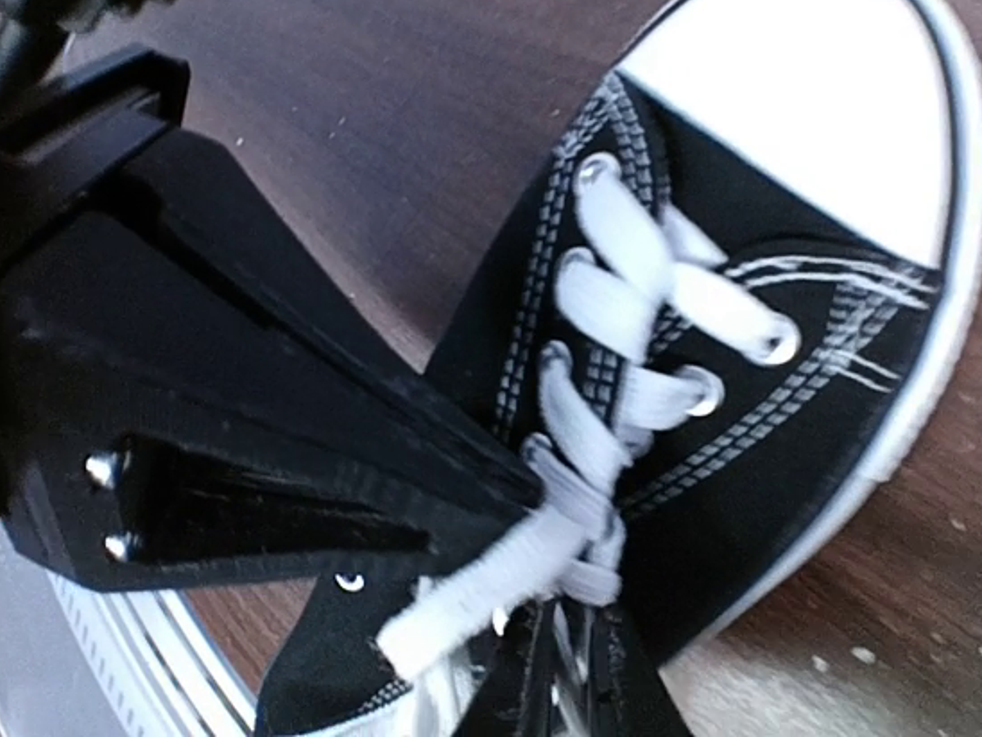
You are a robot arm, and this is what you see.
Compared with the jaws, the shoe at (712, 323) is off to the right.
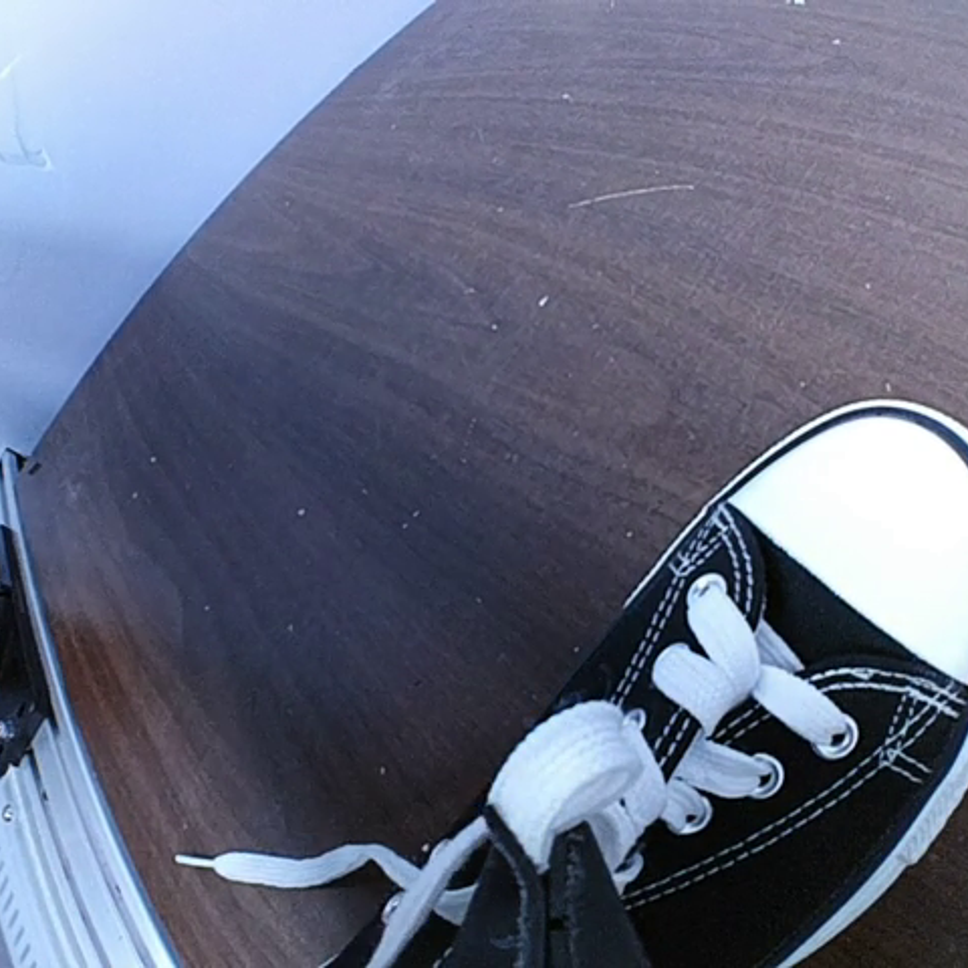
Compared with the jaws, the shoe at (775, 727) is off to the right.
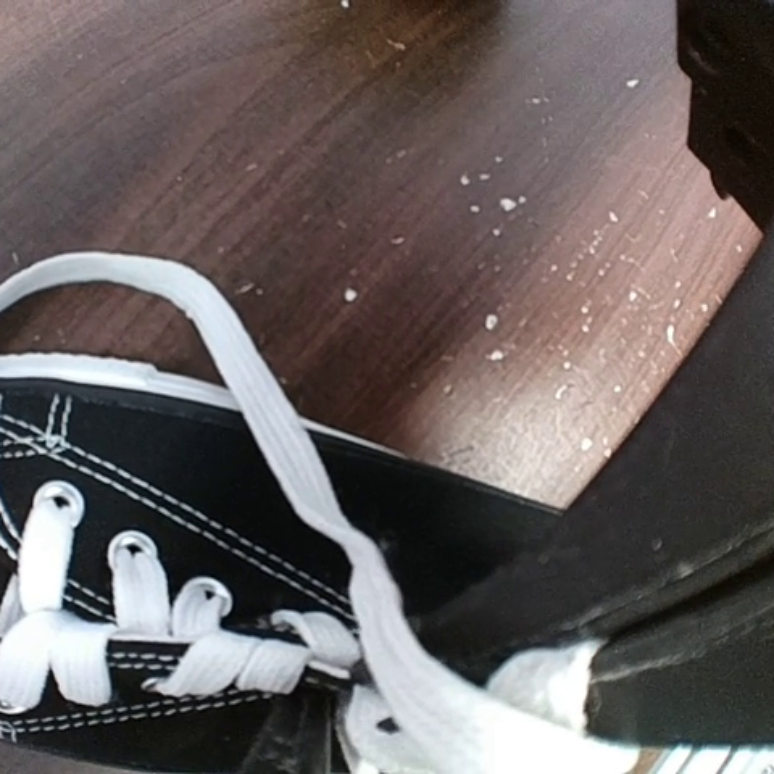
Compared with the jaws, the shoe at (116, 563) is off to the left.
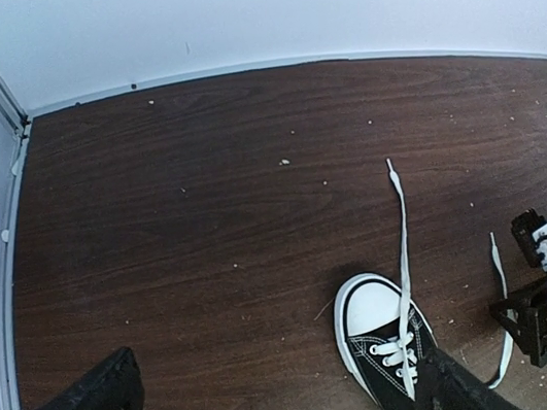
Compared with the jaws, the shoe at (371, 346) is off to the right.
